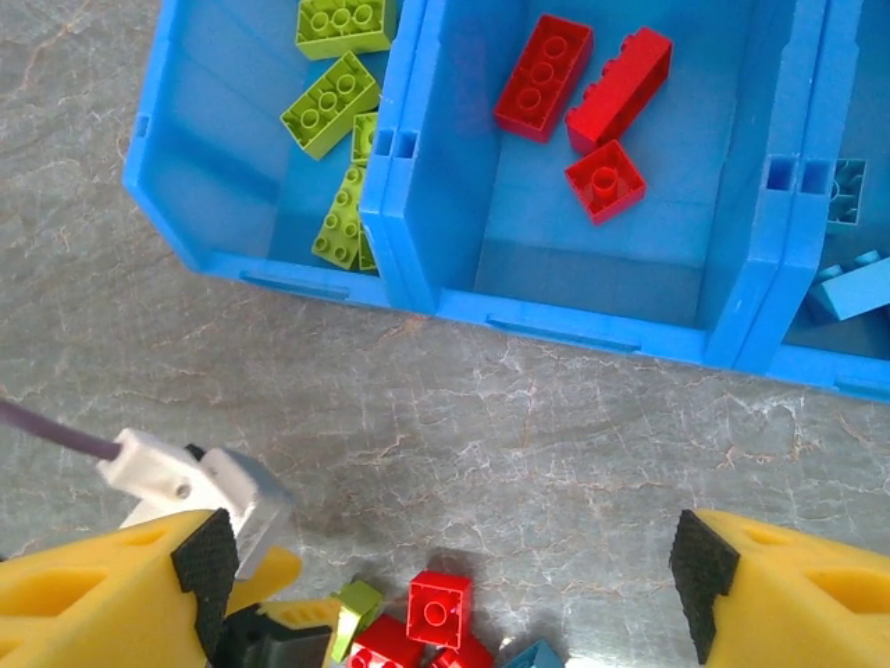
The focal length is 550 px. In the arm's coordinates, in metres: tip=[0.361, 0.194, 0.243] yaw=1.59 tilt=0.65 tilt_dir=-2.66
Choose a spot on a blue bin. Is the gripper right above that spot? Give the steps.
Blue bin: at (419, 285)
Where the gripper would land: (583, 437)
Offset right in the image ~ -0.068 m
Offset up in the image ~ 0.077 m
Image right, in the arm's axes = (cos(yaw), sin(yaw)) = (cos(1.59), sin(1.59)) = (-0.019, 1.000)
Image up, in the arm's axes = (-sin(yaw), cos(yaw)) = (-1.000, -0.019)
Move = offset right * image right + offset up * image up = -0.068 * (-0.019, 1.000) + 0.077 * (-1.000, -0.019) = (-0.076, -0.069) m
Target = tip + move = (0.361, 0.194) + (-0.076, -0.069) = (0.285, 0.125) m
Length of the move = sqrt((-0.076)**2 + (-0.069)**2) = 0.103 m
Lined up (within 0.02 m)? 0.103 >= 0.02, so no
